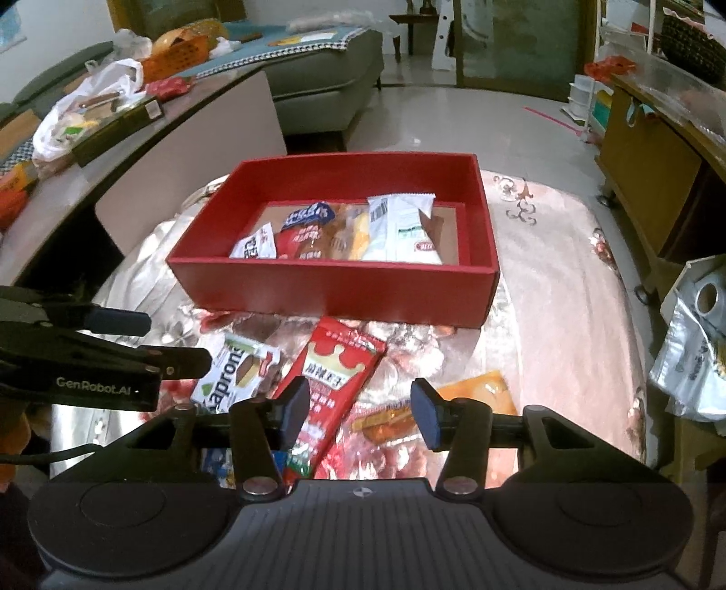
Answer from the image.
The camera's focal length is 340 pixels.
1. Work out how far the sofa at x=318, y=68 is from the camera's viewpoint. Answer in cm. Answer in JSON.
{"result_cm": 74.6}
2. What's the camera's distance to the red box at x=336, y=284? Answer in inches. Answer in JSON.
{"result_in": 10.2}
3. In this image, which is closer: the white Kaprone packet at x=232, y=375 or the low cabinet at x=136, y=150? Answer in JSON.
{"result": "white Kaprone packet"}
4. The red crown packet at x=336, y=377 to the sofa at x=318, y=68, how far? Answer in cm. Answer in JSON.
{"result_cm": 86.1}
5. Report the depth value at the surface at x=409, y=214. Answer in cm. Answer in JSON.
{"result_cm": 29.0}
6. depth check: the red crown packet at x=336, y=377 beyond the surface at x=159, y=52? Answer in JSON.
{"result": false}
